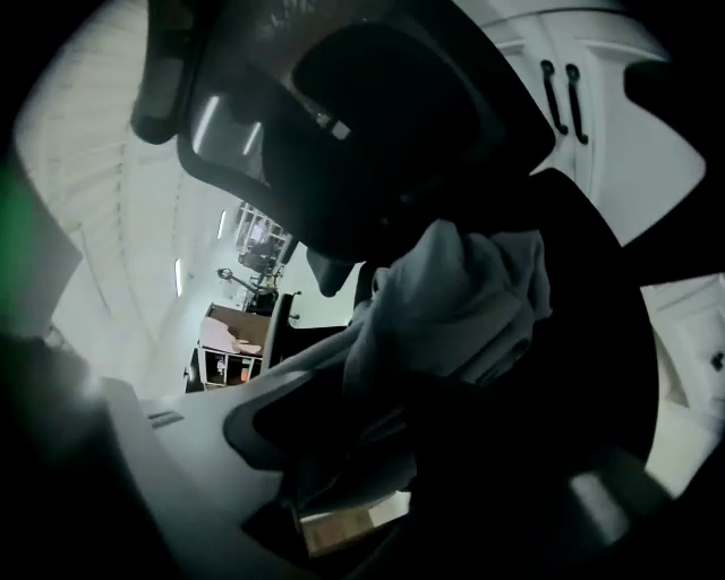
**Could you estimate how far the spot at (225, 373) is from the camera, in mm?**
1530mm

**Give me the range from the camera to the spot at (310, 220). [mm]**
335mm

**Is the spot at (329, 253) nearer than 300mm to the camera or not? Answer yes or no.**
no

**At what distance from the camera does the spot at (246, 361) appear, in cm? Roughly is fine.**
169cm

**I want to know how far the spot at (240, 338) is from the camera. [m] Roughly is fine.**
1.46m

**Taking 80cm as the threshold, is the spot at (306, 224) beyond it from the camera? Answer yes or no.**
no

